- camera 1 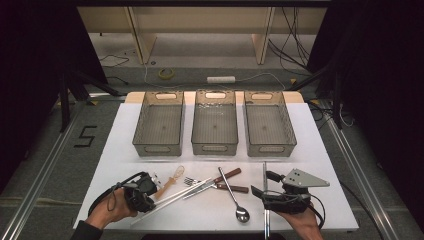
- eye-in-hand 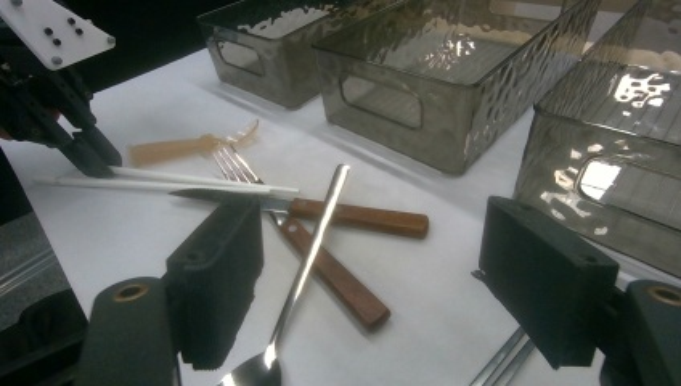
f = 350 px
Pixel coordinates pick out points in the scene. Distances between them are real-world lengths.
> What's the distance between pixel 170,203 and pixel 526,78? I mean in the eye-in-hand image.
30.5 centimeters.
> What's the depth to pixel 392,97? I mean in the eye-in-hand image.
26.4 centimeters.
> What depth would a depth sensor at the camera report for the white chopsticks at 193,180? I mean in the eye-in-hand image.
30.4 centimeters.
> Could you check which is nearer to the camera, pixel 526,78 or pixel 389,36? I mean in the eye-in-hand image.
Pixel 526,78.
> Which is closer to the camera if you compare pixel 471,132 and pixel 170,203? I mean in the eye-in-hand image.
Pixel 471,132.
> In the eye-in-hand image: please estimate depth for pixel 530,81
28.9 centimeters.
